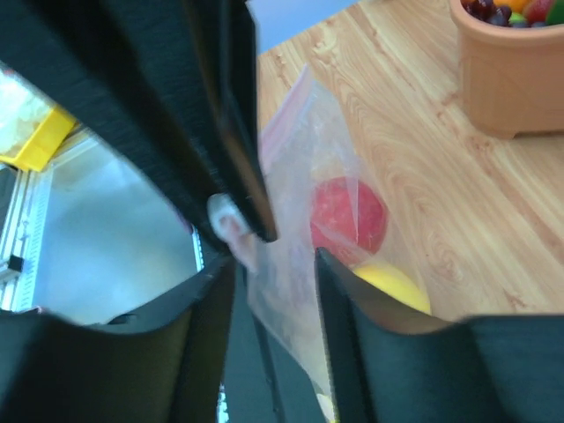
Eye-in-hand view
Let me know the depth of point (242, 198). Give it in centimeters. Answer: It's 9 cm away.
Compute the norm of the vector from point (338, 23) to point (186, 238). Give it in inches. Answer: They're about 19 in apart.
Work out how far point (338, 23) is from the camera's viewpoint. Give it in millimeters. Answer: Close to 650 mm.
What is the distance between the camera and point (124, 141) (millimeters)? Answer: 80 mm or so.
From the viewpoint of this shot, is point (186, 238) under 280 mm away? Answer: No.
